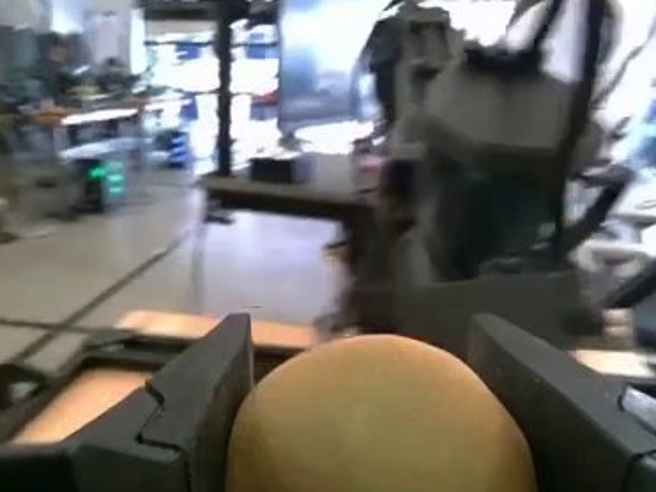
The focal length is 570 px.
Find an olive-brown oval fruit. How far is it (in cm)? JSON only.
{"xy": [377, 445], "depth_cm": 6.8}
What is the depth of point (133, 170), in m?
5.716
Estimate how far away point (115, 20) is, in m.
5.333
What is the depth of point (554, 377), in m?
0.081
